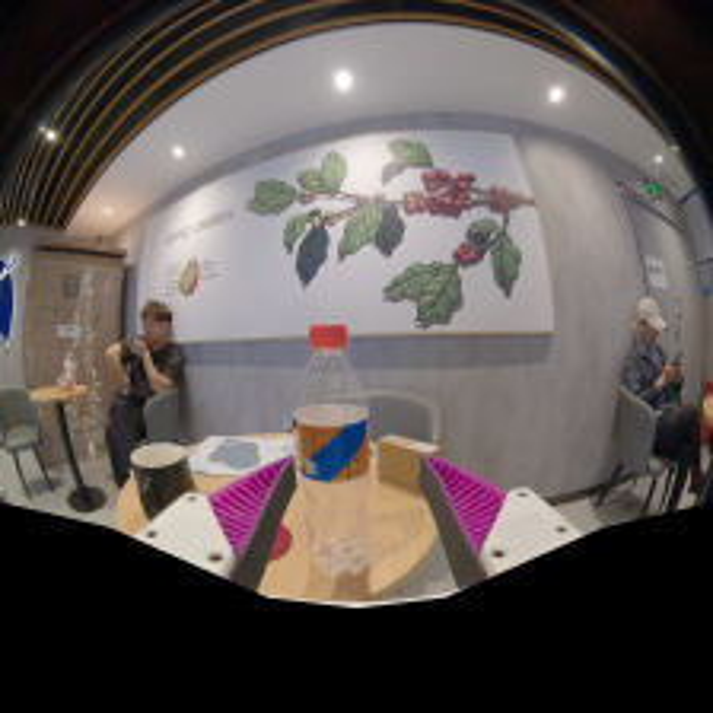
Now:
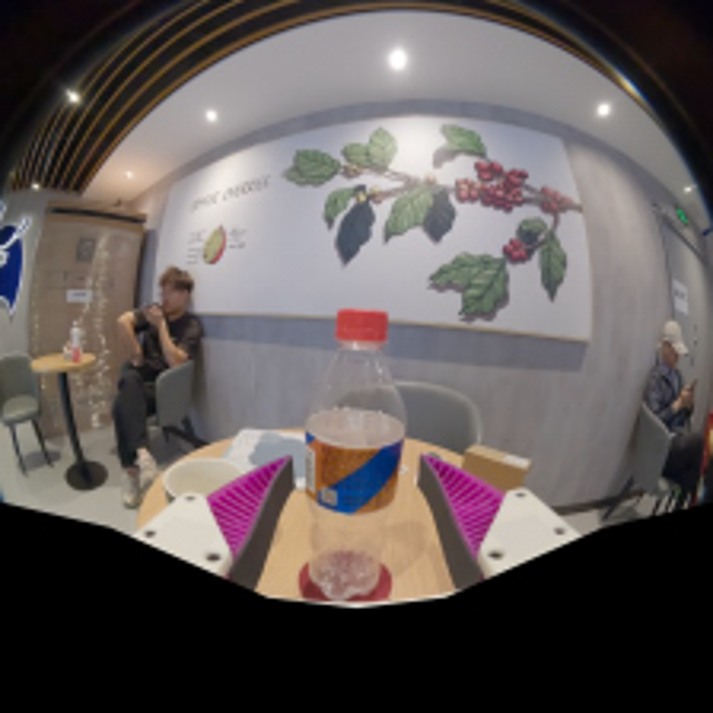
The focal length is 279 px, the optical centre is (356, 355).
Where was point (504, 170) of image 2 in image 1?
[451, 176]
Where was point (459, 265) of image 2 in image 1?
[412, 275]
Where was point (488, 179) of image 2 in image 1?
[435, 188]
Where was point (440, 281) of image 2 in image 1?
[395, 292]
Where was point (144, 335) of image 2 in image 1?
[131, 366]
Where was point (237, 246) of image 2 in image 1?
[209, 277]
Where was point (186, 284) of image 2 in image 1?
[166, 316]
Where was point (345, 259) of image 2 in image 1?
[305, 281]
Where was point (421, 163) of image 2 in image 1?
[371, 182]
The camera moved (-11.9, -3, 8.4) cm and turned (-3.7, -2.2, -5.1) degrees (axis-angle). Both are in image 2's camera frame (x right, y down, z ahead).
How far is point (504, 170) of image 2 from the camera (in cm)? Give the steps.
Same point in image 1: (451, 176)
Lens distortion: too large to triangulate
Depth ~ 102.7 cm
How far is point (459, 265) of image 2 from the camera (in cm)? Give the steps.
Same point in image 1: (412, 275)
Lens distortion: too large to triangulate
Depth ~ 117.3 cm
